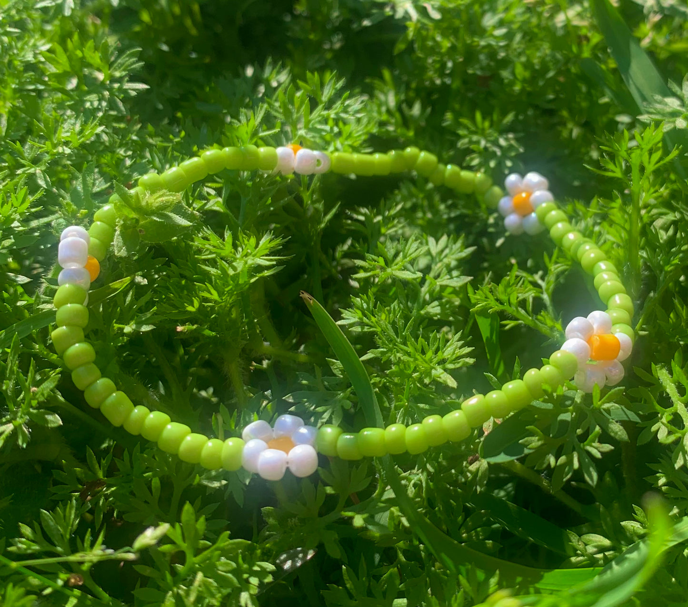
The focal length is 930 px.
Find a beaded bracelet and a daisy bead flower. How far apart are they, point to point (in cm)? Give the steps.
Beaded bracelet: at (290, 430), depth ≈ 10.5 cm
Daisy bead flower: at (596, 350), depth ≈ 10.6 cm
Difference in the image plane ≈ 3.6 cm
Depth difference = 10.6 − 10.5 = 0.1 cm
Straight-line distance = √(difference in the image plane² + depth difference²) = √(3.6² + 0.1²) = 3.6 cm
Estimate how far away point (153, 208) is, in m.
0.107
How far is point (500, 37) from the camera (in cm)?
13.5
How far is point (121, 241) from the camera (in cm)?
10.8
